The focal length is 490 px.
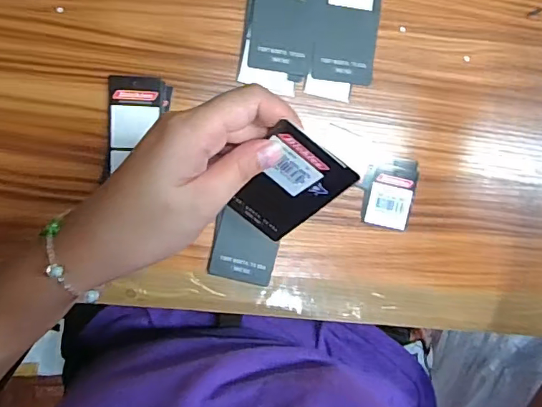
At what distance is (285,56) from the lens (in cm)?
37.5

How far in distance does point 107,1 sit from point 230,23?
0.299 ft

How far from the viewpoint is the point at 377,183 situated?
40.0 cm

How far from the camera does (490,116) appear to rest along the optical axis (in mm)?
417

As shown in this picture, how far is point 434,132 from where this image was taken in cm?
41.0

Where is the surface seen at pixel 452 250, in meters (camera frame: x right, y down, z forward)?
(0.151, 0.039, 0.418)

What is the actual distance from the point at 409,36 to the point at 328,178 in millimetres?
200

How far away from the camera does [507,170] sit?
42.3cm

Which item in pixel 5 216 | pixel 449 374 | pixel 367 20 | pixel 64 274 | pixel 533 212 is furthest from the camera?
pixel 449 374

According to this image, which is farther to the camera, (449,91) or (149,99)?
(449,91)

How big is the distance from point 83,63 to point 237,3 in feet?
0.41

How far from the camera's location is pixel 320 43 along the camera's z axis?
1.245 ft

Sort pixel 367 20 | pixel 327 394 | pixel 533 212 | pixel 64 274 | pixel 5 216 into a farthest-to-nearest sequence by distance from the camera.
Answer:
pixel 533 212
pixel 367 20
pixel 5 216
pixel 327 394
pixel 64 274

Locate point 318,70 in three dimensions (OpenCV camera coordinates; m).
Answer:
(0.037, -0.103, 0.383)

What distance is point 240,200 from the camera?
31.7 cm

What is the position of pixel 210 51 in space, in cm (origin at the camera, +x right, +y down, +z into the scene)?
(-4.6, -11.5, 36.9)

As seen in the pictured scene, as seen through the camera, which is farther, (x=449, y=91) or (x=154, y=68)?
(x=449, y=91)

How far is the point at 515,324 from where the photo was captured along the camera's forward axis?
436 millimetres

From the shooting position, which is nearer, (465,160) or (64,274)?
(64,274)

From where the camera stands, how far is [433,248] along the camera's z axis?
41.4cm

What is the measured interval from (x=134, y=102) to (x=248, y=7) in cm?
11.2

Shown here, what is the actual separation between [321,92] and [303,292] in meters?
0.16

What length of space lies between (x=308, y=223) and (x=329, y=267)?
0.04m
